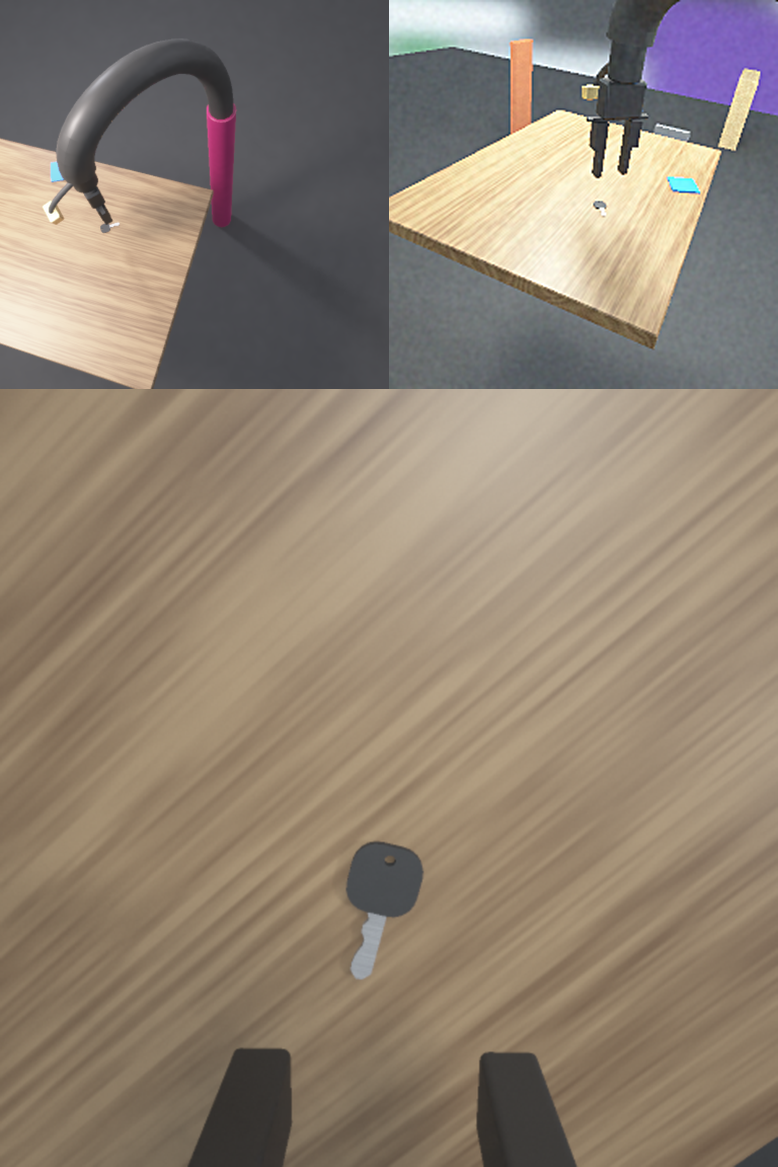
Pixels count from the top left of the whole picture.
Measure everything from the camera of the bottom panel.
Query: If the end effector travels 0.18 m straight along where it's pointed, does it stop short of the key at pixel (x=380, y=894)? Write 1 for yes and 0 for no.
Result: 0
